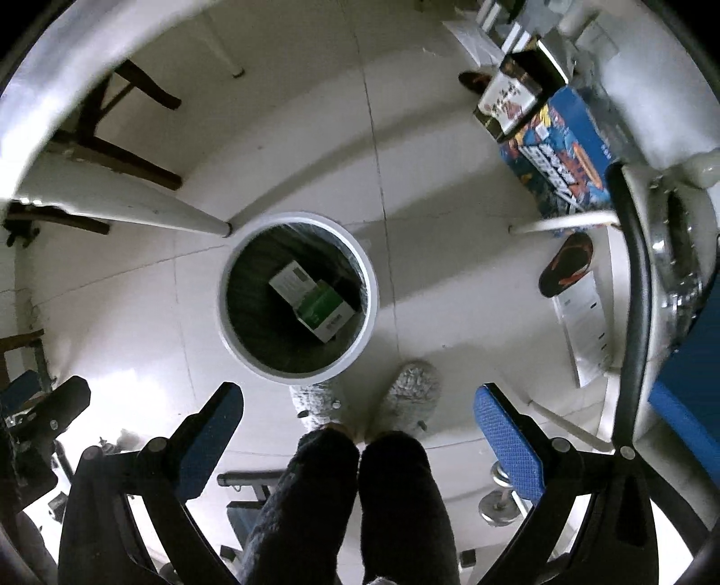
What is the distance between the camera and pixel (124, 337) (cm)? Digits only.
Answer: 65.9
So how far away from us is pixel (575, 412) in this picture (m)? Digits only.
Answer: 0.628
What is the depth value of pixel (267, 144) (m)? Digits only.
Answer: 0.598
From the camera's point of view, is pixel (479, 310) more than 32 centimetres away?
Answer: Yes.
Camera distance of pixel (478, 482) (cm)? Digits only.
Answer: 64.7
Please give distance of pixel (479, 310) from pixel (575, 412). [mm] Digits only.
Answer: 523
